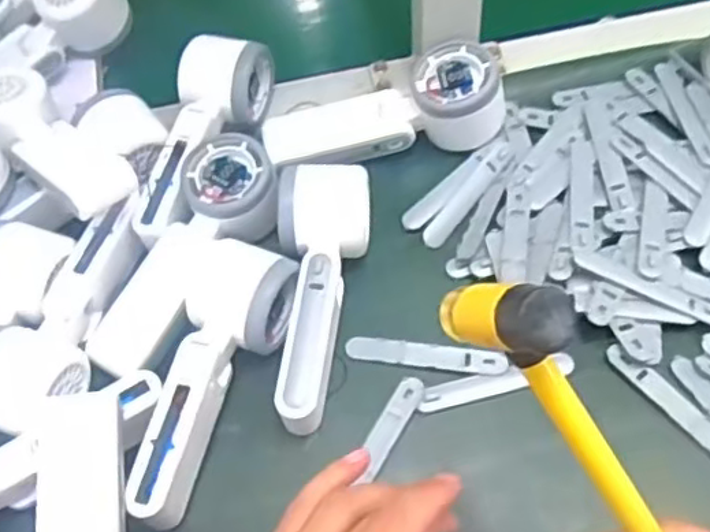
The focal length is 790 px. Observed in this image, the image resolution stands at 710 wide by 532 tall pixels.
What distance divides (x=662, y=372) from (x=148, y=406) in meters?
0.290

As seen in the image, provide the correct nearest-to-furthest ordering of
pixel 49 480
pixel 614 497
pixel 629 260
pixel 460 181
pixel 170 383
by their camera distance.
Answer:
pixel 614 497, pixel 49 480, pixel 170 383, pixel 629 260, pixel 460 181

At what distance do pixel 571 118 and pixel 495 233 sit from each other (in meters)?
0.114

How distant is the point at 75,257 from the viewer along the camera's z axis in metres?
0.474

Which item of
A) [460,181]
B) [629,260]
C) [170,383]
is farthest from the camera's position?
[460,181]

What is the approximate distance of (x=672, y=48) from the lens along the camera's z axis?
573mm

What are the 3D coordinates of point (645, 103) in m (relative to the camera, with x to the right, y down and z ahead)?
(0.200, -0.113, 0.554)

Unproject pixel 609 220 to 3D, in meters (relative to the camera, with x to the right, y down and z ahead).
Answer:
(0.159, -0.028, 0.501)

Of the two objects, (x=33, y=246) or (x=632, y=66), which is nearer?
(x=33, y=246)

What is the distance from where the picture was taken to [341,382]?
472 mm

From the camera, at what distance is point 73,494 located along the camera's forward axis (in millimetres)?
379

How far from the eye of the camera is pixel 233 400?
0.451 m

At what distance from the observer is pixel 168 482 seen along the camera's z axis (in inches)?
16.02

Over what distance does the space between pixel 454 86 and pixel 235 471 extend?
27.7 cm

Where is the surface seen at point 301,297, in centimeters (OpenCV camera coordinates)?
(-3.1, 1.8, 45.1)

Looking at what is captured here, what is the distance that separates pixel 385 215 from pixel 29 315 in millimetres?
232

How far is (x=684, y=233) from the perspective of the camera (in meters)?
0.495

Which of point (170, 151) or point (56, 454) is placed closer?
point (56, 454)

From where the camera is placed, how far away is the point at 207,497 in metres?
0.430

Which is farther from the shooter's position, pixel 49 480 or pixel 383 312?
pixel 383 312

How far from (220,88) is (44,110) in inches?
4.64

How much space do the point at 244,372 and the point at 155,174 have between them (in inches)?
5.66

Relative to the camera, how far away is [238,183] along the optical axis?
19.22 inches
